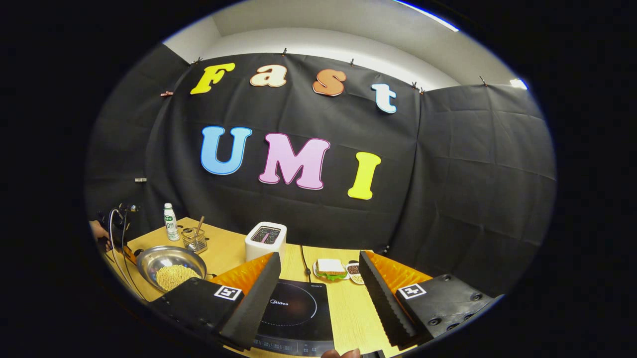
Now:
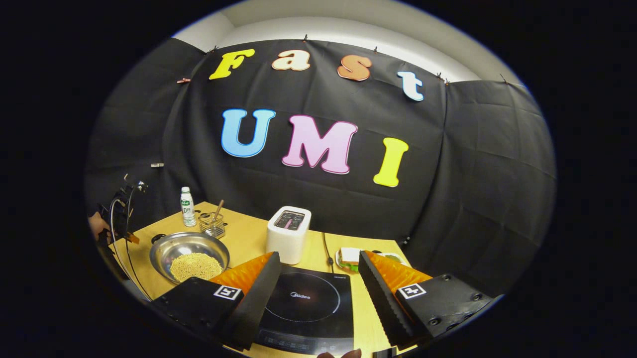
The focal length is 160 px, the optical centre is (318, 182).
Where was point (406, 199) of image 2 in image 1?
[381, 210]
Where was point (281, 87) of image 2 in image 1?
[258, 104]
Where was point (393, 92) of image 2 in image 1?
[366, 106]
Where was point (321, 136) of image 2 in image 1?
[295, 153]
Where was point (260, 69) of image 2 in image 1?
[238, 85]
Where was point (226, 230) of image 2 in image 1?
[208, 245]
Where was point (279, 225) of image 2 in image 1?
[256, 240]
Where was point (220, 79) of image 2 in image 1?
[200, 94]
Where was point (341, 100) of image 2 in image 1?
[315, 116]
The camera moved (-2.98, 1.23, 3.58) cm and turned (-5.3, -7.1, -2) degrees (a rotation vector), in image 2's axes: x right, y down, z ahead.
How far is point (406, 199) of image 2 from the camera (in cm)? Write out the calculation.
In image 1: (381, 210)
Lens distortion: too large to triangulate
Depth ≈ 88.6 cm
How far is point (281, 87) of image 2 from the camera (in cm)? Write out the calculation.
In image 1: (258, 104)
Lens distortion: too large to triangulate
Depth ≈ 76.9 cm
